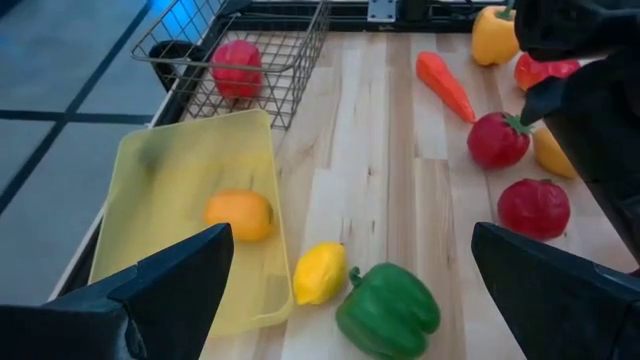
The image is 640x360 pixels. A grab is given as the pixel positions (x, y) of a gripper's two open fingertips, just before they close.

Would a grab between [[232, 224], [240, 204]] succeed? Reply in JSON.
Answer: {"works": false, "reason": "too_narrow"}

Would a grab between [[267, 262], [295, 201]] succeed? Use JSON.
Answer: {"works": false, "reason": "misses"}

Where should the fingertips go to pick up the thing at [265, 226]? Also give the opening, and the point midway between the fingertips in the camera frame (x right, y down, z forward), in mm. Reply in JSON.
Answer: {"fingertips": [[206, 233], [272, 199]], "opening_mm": 83, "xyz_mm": [-96, 37, 376]}

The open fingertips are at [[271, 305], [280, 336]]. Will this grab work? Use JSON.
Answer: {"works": true}

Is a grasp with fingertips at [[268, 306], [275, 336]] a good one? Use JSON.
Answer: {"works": true}

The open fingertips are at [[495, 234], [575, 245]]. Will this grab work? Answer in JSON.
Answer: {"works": false, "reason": "slips"}

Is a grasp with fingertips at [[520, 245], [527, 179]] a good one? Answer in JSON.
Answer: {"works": true}

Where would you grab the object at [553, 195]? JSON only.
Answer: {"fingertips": [[493, 186], [571, 242]]}

